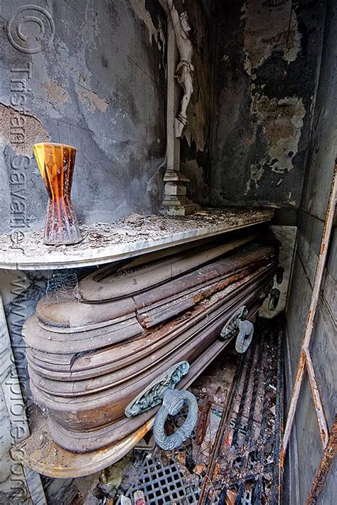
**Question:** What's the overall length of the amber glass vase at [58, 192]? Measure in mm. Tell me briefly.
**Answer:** The longest side of the amber glass vase at [58, 192] is approximately 262 mm.

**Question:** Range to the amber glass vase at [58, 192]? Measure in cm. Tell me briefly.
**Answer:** The range from the camera to the amber glass vase at [58, 192] is 71.7 cm.

